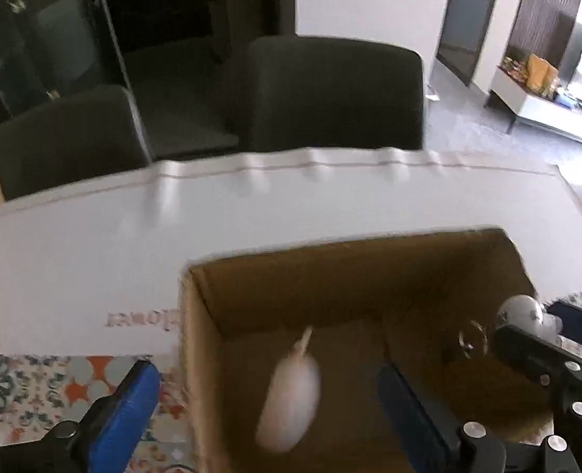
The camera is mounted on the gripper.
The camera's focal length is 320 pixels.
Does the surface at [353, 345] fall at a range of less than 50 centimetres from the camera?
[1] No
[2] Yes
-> 2
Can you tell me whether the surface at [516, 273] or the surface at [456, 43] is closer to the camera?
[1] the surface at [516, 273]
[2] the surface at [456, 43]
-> 1
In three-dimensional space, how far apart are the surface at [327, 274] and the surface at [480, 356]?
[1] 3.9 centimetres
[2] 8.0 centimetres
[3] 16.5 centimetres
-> 3
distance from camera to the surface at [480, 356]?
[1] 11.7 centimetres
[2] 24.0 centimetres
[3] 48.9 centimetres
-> 2
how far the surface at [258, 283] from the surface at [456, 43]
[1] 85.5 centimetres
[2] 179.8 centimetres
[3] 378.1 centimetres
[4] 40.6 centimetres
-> 3
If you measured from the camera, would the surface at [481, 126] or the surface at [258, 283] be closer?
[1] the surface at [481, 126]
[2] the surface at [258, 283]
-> 2
